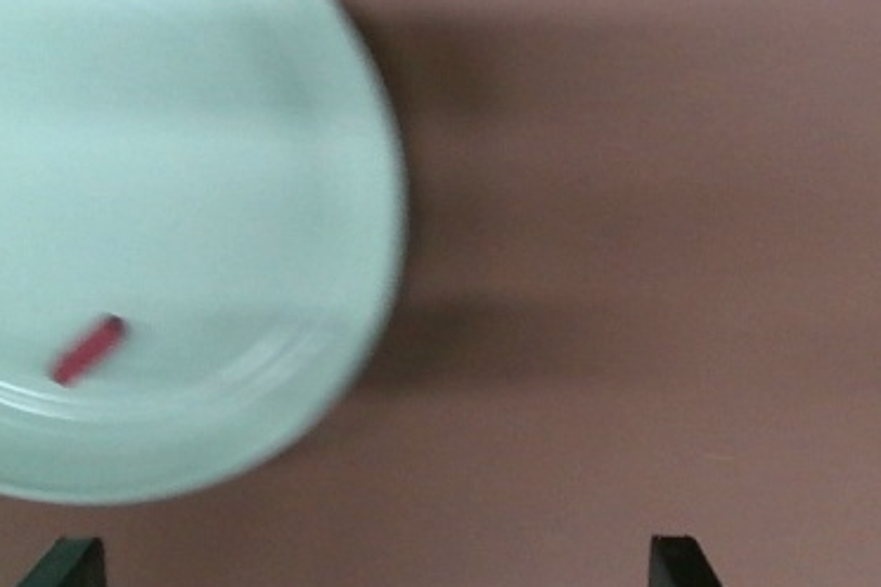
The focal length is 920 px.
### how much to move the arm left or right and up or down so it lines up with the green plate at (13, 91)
4.4in left, then 3.4in up

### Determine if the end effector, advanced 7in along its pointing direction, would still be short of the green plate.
No

